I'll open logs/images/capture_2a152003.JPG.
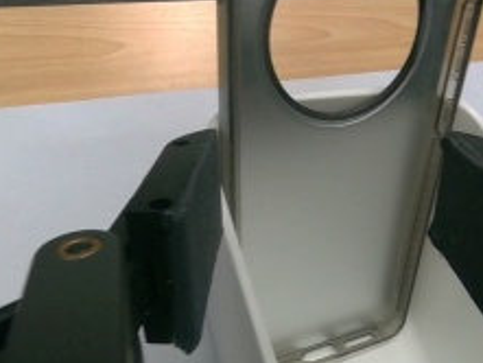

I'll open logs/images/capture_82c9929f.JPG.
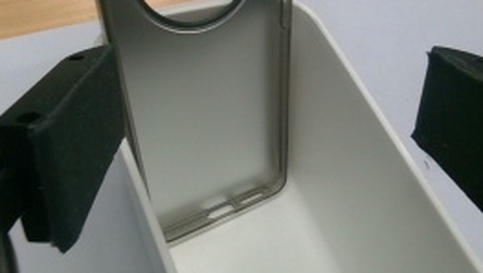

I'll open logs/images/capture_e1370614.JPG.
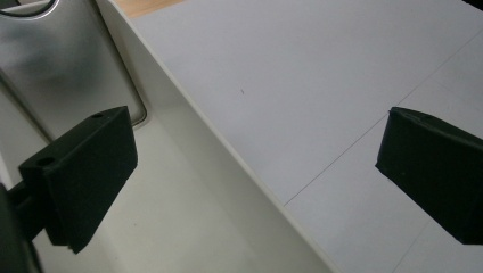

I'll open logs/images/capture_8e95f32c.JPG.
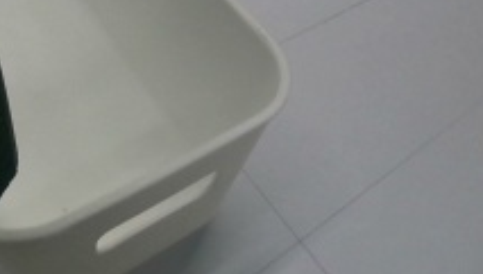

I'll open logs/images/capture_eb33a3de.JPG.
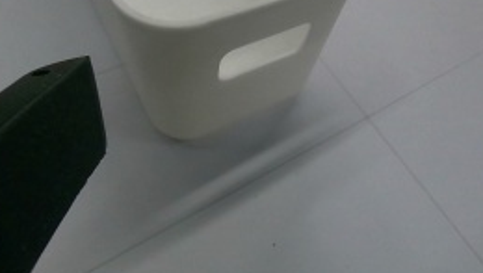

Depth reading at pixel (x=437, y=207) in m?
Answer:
0.200 m
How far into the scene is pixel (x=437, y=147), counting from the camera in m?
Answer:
0.215 m
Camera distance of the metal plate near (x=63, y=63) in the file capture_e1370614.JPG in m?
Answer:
0.186 m
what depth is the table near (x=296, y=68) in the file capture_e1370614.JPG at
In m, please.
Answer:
0.304 m
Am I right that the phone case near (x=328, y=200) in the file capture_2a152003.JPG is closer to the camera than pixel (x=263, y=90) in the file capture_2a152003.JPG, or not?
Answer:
nope
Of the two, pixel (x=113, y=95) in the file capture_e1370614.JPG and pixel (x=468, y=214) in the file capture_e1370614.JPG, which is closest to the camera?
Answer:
pixel (x=468, y=214) in the file capture_e1370614.JPG
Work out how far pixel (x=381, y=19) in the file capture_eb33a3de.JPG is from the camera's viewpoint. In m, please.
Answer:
0.256 m
